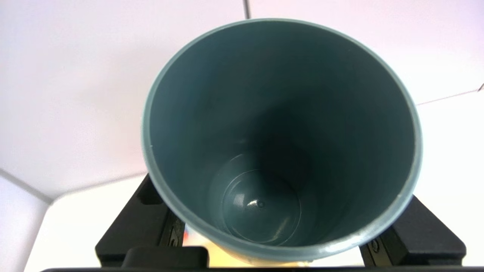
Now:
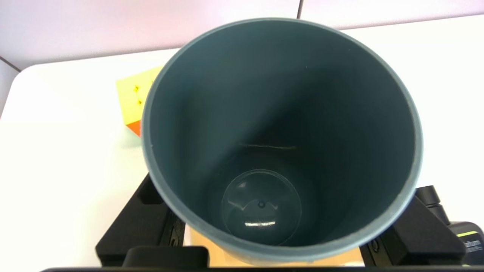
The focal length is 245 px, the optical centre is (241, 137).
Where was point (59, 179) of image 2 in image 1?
out of view
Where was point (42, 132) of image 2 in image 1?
[65, 255]
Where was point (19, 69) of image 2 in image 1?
[49, 200]
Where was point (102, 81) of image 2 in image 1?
[116, 202]
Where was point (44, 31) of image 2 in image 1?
[74, 172]
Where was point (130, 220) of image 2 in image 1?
on the gripper
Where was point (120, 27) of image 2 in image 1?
[130, 161]
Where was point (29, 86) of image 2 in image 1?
[58, 215]
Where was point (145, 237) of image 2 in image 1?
on the gripper
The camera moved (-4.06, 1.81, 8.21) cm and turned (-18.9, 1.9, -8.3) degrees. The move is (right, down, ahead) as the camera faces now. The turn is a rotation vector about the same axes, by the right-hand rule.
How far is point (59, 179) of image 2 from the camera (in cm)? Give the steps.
Same point in image 1: out of view, so can't triangulate
Estimated depth ≈ 27.8 cm
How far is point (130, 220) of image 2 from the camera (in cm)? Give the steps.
Same point in image 1: it moves with the camera, so can't triangulate
Estimated depth ≈ 8.3 cm
